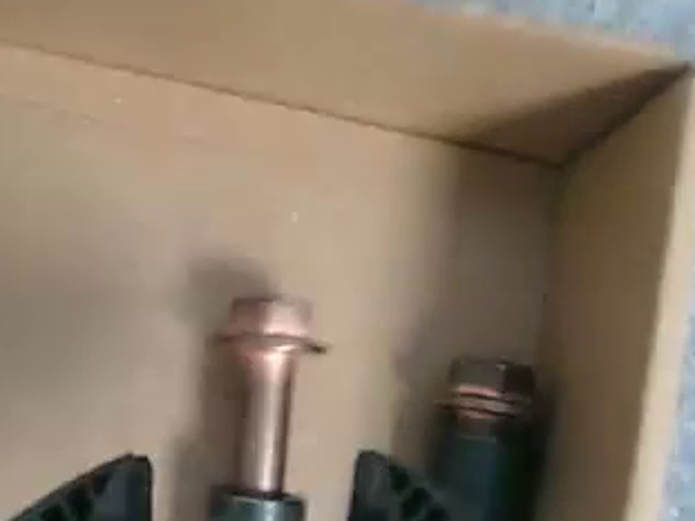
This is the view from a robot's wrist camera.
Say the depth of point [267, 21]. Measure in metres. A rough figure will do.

0.17 metres, roughly.

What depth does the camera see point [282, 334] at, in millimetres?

About 179 millimetres from the camera.

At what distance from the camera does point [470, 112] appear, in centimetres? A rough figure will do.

19 centimetres from the camera.

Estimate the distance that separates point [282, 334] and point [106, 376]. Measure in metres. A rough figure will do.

0.04 metres

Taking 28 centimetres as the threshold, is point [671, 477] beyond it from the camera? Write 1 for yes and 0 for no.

0

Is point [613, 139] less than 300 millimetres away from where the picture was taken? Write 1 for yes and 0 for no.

1

